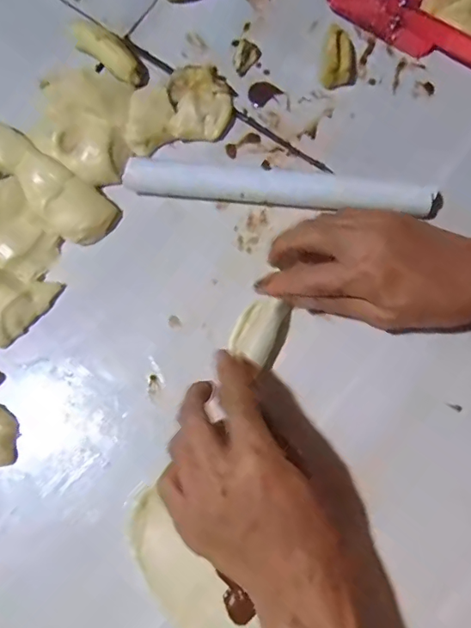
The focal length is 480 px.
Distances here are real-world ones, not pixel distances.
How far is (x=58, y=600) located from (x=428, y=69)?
1.635 ft

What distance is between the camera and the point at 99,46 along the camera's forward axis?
39.1 centimetres

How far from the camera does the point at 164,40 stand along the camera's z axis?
16.14 inches

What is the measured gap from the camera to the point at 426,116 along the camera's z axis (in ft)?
1.290

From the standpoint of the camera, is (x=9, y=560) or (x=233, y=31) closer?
(x=9, y=560)

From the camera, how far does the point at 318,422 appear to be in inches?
17.86

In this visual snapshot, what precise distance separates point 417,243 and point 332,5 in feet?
0.820

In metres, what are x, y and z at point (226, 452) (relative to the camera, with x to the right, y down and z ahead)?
(-0.005, 0.078, 0.272)

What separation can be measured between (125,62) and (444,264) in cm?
29.9

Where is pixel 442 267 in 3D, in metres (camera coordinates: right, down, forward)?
(0.127, -0.028, 0.294)

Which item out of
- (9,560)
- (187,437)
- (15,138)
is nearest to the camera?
(187,437)

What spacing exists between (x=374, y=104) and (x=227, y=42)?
5.38 inches

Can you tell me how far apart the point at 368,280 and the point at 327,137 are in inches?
6.24

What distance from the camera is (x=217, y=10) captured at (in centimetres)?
41.2

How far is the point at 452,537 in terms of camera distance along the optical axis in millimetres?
405

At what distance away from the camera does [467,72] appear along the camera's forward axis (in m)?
0.394

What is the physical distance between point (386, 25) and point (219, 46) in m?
0.141

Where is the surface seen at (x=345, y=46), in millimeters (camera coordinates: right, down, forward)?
(90, -219, 394)

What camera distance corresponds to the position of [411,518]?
0.420 m

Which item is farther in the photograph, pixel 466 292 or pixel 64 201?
pixel 64 201

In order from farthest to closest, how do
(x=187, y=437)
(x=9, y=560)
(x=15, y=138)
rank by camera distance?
(x=15, y=138) → (x=9, y=560) → (x=187, y=437)

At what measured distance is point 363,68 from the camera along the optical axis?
1.323 ft

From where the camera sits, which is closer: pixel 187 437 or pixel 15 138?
pixel 187 437
